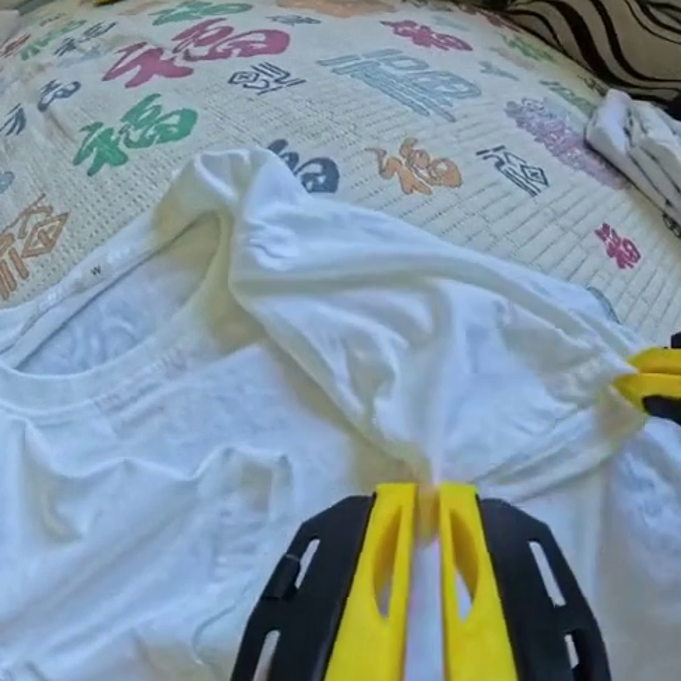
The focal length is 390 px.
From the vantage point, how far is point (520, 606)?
0.059m

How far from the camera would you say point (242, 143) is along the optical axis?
0.296 meters

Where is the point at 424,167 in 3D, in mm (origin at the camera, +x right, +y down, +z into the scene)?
(58, -138, 300)

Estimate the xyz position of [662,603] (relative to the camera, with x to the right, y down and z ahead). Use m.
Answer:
(0.197, 0.149, 0.146)

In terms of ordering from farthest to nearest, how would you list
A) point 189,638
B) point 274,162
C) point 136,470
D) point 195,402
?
point 274,162, point 195,402, point 136,470, point 189,638

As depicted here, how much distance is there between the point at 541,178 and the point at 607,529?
303 mm

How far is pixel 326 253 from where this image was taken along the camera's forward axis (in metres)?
0.224

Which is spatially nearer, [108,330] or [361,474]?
[361,474]

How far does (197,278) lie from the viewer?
8.98 inches

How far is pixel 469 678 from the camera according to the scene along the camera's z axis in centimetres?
4.7

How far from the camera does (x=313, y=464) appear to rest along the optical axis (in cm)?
17.9

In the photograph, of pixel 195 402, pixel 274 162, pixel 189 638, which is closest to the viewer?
pixel 189 638

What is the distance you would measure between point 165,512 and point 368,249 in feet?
0.550

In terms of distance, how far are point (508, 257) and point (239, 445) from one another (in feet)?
0.689

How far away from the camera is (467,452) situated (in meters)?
0.182

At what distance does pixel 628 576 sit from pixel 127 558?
273 mm

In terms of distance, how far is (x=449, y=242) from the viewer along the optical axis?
26.0 cm

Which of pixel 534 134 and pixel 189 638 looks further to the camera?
pixel 534 134

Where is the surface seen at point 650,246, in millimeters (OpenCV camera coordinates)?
(287, -117, 311)

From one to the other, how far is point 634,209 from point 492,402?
0.316m

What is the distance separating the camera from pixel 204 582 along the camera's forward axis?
0.149 meters

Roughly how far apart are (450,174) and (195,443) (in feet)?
0.862
